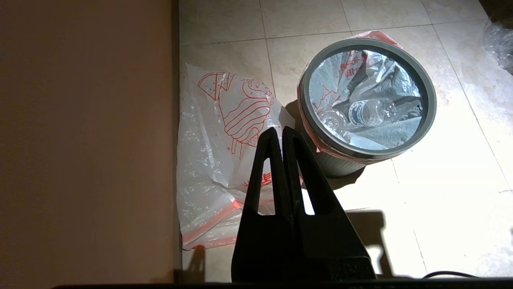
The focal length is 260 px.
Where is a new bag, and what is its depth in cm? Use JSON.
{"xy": [217, 132], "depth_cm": 65.7}
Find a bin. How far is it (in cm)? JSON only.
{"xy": [431, 108], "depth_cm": 49.3}
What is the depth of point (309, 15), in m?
0.974
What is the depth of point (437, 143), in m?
0.780
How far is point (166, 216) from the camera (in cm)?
51.0
